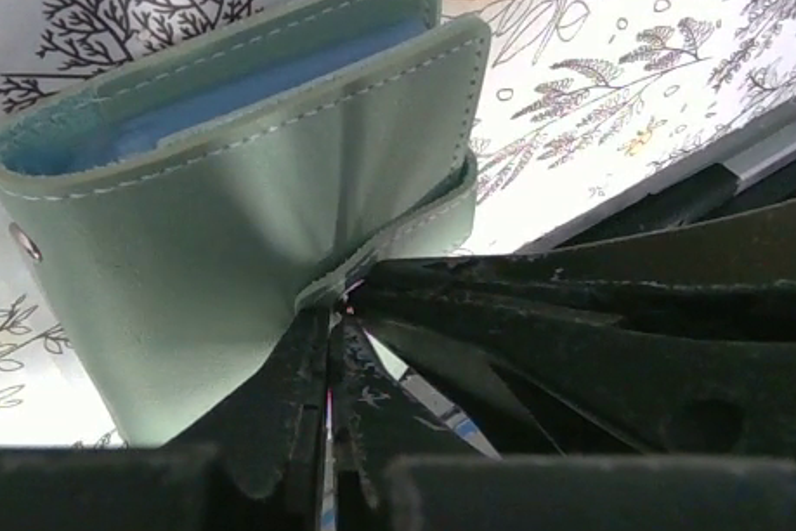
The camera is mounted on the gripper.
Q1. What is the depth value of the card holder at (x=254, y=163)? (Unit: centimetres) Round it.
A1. Along the camera's viewing axis, the card holder at (x=254, y=163) is 11 centimetres out.

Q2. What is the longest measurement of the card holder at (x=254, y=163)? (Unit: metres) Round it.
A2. The physical length of the card holder at (x=254, y=163) comes to roughly 0.08 metres.

